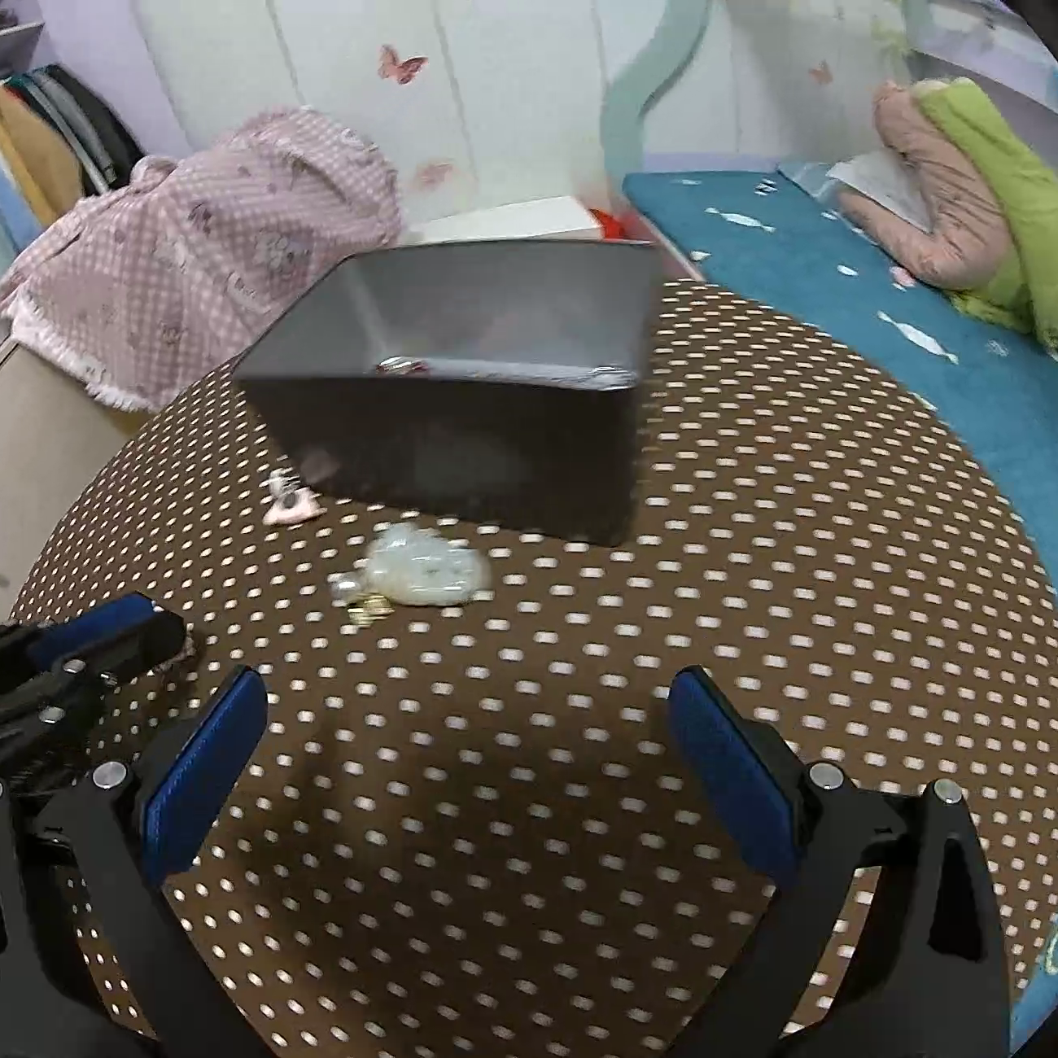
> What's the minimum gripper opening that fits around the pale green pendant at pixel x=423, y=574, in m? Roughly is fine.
About 0.03m
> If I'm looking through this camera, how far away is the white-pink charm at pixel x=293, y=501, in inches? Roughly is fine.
About 8in
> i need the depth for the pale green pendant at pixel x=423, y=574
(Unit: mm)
About 169mm
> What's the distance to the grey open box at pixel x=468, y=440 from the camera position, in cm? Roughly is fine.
About 15cm
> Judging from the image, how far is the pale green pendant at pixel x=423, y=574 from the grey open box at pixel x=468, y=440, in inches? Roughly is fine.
About 2in
